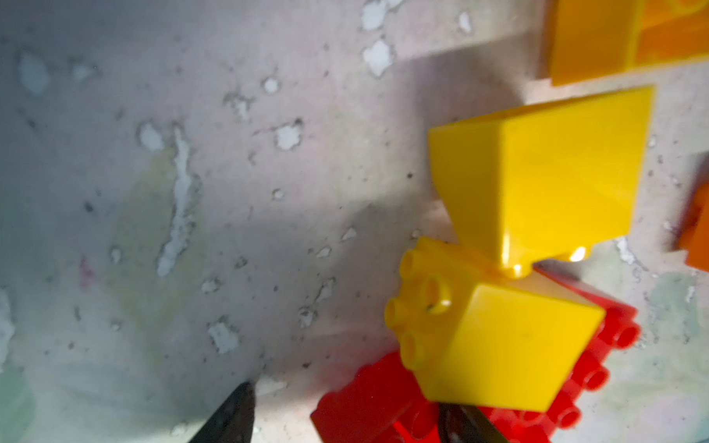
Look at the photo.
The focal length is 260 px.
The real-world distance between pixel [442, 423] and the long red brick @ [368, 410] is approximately 25 mm.
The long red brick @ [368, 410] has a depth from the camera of 81 mm.
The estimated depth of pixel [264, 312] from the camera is 82 mm.
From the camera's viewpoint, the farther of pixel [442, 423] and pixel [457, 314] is pixel [442, 423].
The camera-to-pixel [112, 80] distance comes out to 61 mm.
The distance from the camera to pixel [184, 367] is 81 mm.
